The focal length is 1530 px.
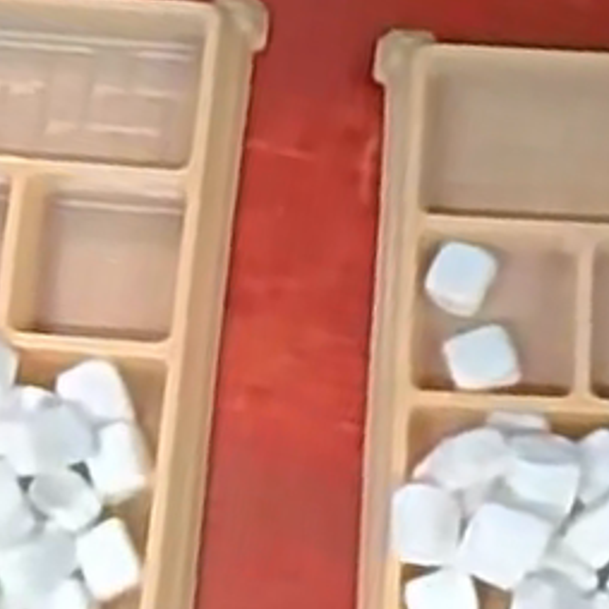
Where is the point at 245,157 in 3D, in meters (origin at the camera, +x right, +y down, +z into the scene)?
(-0.011, -0.029, 0.308)

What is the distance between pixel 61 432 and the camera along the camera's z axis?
0.278 meters

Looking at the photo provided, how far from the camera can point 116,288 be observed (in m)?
0.306

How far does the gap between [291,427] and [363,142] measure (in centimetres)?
5.9

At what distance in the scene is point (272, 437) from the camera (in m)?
0.293

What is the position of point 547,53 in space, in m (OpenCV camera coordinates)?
(0.048, -0.049, 0.303)

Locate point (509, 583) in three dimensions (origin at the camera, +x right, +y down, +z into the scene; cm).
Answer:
(3.6, 4.9, 26.8)

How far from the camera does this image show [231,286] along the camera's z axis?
301mm

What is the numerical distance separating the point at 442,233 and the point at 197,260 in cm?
4.6

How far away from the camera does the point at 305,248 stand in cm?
30.3

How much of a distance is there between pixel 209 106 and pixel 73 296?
45 mm

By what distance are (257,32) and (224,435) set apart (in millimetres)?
81

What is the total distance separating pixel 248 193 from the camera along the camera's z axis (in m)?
0.305

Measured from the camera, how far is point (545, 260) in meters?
0.296

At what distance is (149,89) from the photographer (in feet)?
1.021

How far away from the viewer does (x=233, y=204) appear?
304 millimetres

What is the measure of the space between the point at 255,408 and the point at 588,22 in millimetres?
101

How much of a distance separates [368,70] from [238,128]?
28 mm
